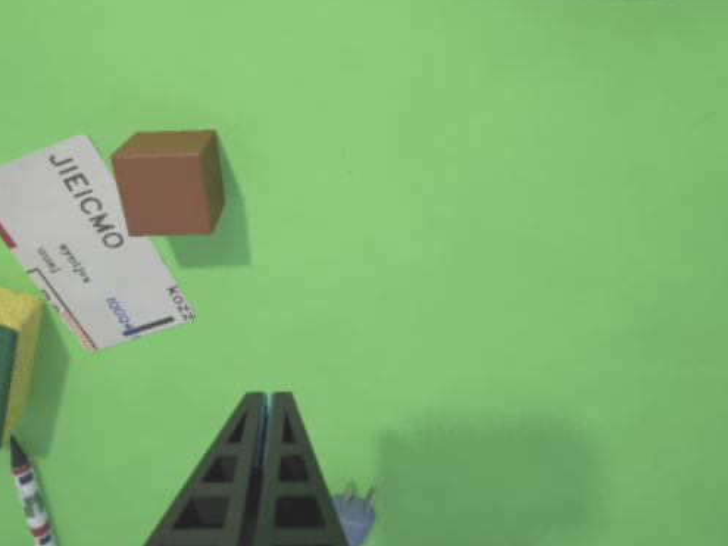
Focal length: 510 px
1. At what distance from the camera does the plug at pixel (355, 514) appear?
Roughly 274mm from the viewpoint.
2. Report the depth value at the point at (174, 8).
The point at (174, 8) sits about 154mm away.
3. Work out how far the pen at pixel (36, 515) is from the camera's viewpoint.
It's about 262mm away.
